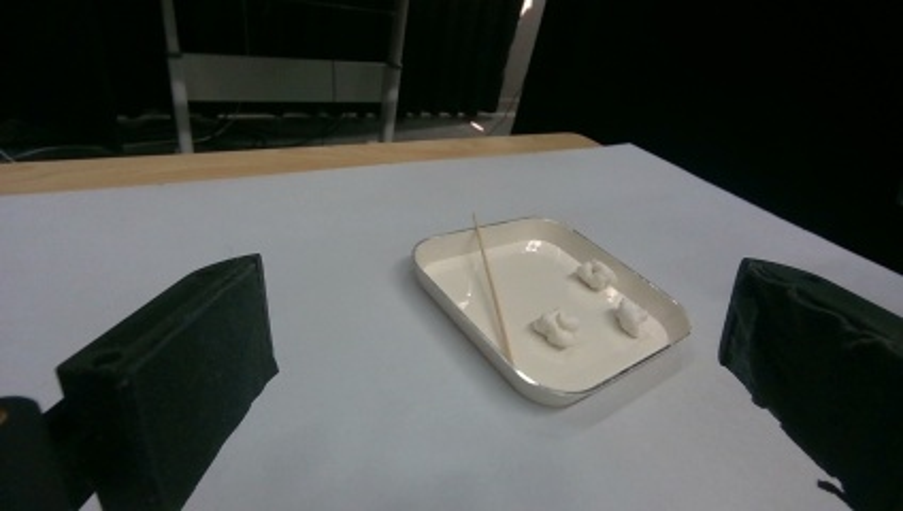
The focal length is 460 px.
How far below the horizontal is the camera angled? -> 33°
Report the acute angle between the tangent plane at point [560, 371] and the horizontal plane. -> 1°
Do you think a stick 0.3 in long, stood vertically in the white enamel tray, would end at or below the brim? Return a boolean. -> true
